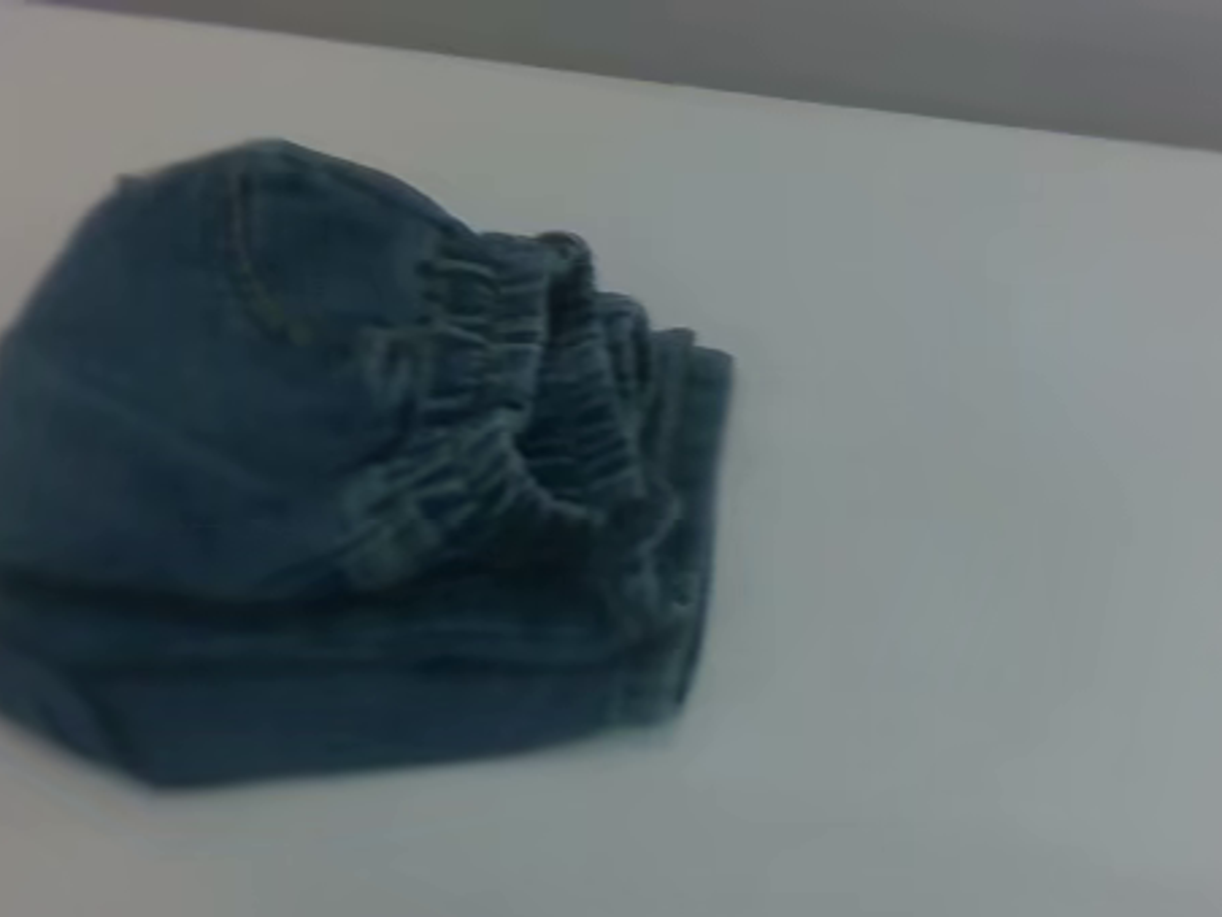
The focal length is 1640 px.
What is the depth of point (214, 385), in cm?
55.5
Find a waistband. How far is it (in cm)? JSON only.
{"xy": [512, 380], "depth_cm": 54.2}
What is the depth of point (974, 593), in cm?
58.3
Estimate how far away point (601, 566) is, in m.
0.541
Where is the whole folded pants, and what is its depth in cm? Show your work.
Position in the image: (271, 515)
Edges: (245, 781), (435, 203)
Size in pixels = sqrt((435 - 245)^2 + (781 - 203)^2) = 608 px
Real size ≈ 20.9 cm
Depth = focal length * real size / size in pixels = 1640 * 20.9 / 608 = 56.4 cm
